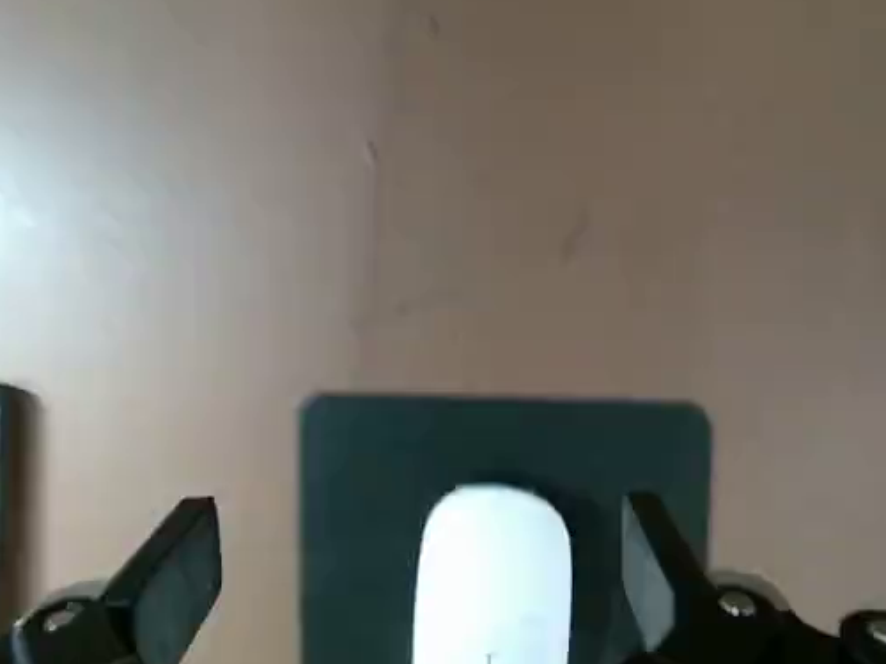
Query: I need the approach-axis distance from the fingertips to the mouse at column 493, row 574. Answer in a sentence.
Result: Counting only the direction the gripper points, the mouse at column 493, row 574 is ahead of the jaw tips by 0.099m.
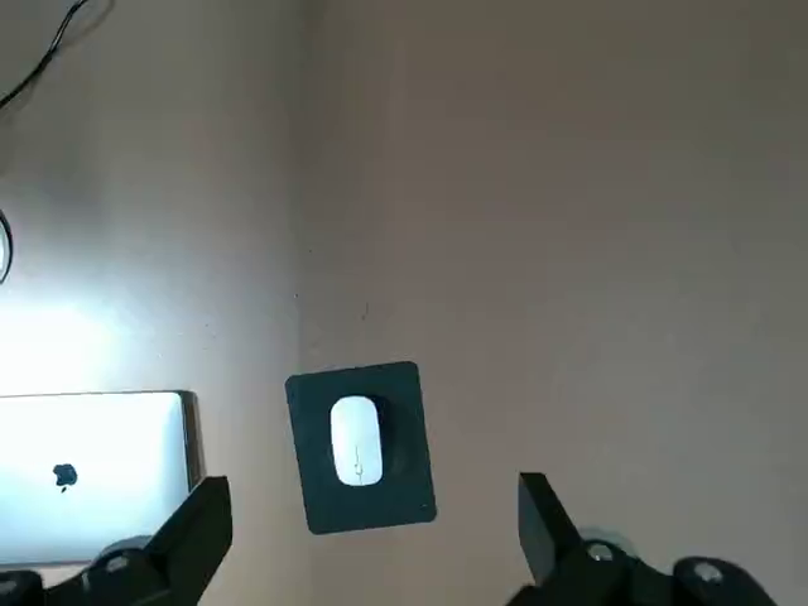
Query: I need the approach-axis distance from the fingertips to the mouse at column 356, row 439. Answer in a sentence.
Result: Counting only the direction the gripper points, the mouse at column 356, row 439 is ahead of the jaw tips by 0.417m.
